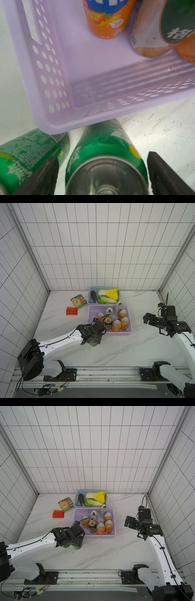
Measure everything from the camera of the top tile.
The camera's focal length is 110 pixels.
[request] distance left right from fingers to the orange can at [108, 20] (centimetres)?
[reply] right 1.5
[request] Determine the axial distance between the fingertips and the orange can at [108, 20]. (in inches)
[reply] 3.3
